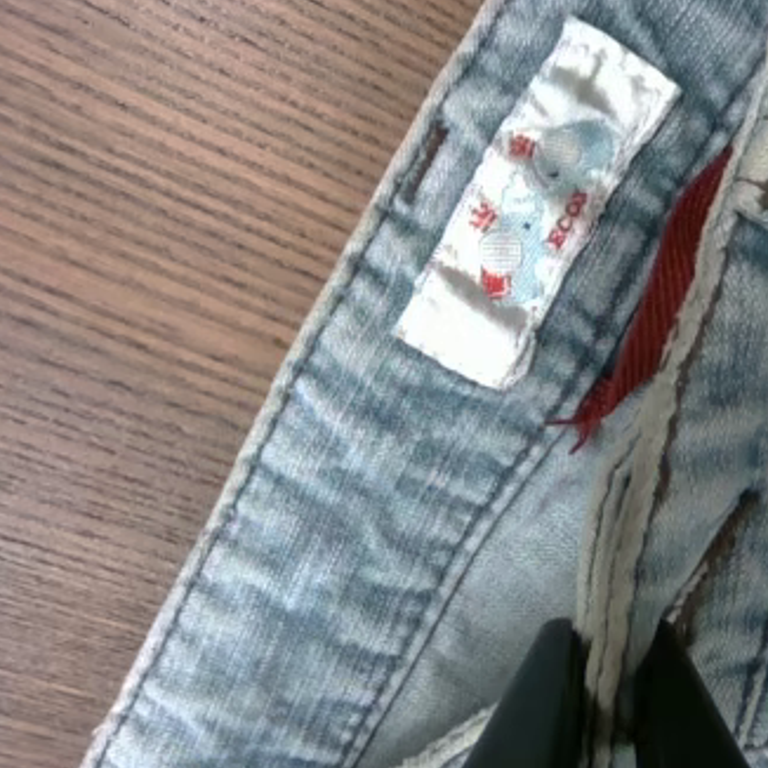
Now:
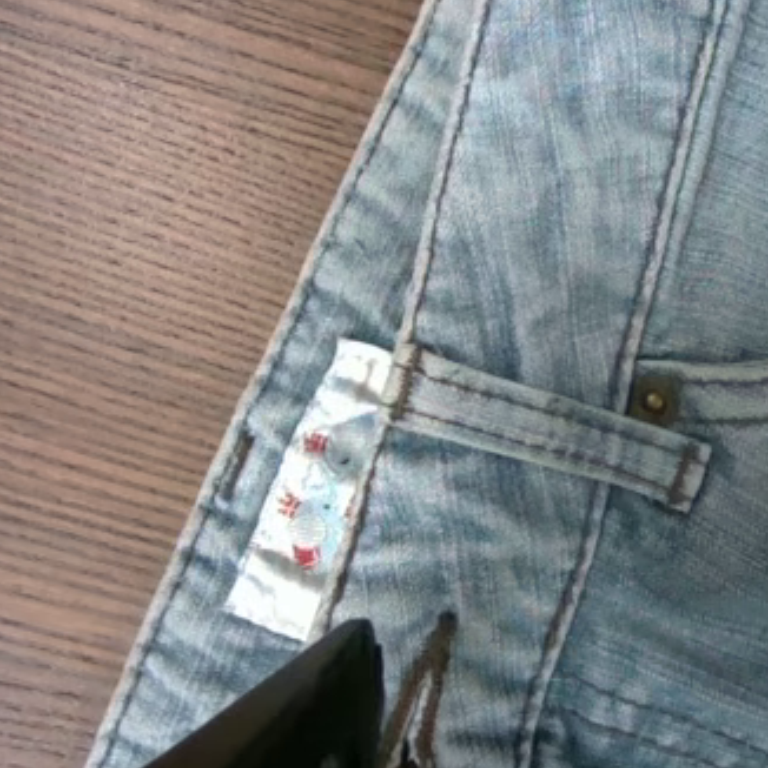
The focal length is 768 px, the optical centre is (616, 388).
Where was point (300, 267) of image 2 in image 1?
out of view
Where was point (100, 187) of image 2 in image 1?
out of view
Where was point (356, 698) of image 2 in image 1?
on the gripper
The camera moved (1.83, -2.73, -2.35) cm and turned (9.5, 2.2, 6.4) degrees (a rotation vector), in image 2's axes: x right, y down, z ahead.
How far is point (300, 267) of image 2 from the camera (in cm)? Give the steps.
In image 1: out of view, so can't triangulate
Depth by eye ~ 13.7 cm
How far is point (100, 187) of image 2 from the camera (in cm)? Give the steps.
In image 1: out of view, so can't triangulate
Depth by eye ~ 13.0 cm
